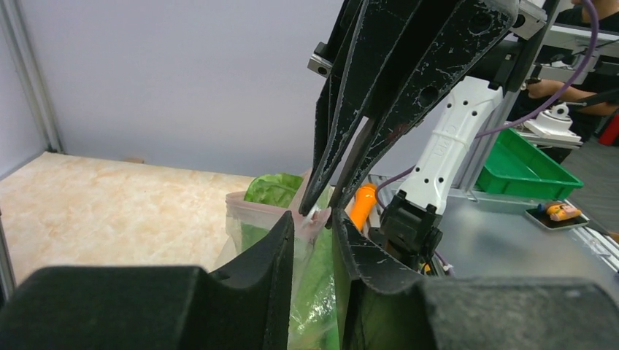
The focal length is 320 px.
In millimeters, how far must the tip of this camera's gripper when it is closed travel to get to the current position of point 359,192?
537

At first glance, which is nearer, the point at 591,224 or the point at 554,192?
the point at 591,224

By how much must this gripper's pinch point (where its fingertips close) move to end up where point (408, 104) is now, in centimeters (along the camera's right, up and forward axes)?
(4.2, 5.1, -0.8)

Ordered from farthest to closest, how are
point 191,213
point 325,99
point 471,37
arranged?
point 191,213
point 325,99
point 471,37

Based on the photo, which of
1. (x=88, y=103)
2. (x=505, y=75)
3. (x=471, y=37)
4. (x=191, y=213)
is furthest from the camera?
(x=88, y=103)

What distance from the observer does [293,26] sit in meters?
0.64

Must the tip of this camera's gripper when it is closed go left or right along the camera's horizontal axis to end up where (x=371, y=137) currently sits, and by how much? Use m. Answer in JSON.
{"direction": "right", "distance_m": 0.027}

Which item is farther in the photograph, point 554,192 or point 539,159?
point 539,159

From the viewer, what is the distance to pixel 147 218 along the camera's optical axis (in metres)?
0.57

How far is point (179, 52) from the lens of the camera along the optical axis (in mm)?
664

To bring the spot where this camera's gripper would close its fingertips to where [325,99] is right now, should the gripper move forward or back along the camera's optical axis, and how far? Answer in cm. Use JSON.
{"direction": "forward", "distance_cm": 4.4}

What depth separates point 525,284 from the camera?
0.03 metres

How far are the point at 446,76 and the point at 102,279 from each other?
138 millimetres

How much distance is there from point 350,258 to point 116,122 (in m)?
0.83

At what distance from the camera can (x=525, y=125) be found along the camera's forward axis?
123.8 centimetres

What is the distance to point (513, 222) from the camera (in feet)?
2.39

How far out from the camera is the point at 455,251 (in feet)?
2.01

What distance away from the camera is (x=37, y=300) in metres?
0.03

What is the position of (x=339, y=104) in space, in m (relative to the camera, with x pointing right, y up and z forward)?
(0.012, 0.033, 0.146)

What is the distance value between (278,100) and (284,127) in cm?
6.6

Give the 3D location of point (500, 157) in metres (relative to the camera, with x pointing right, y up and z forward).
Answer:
(0.598, 0.055, 1.007)

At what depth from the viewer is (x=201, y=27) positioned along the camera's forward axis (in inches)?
25.12

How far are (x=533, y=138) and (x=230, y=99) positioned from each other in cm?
114.6

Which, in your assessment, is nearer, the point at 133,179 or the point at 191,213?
the point at 191,213

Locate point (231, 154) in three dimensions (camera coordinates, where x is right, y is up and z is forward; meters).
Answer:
(-0.209, 0.053, 0.798)

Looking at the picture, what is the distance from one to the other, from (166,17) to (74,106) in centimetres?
31.9

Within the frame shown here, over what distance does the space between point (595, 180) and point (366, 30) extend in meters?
3.12
